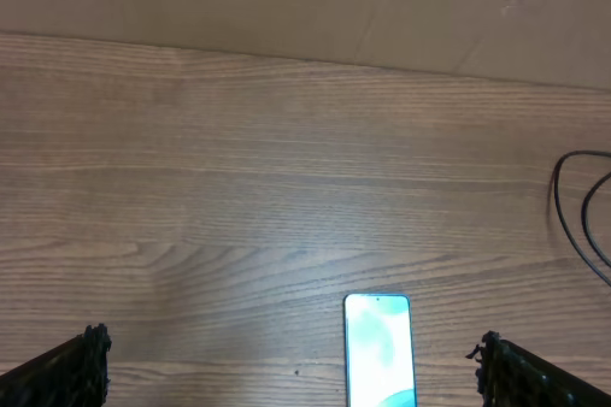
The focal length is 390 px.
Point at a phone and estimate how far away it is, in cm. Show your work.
Location: (377, 317)
Edges: (346, 365), (412, 362)
Size in pixels = sqrt((412 - 346)^2 + (365 - 362)^2) = 66 px
Actual size ≈ 7.4 cm
Distance from the camera = focal length * actual size / size in pixels = 390 * 7.4 / 66 = 43.7 cm
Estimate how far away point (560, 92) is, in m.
0.569
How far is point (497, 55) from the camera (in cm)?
51.6
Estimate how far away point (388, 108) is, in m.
0.520
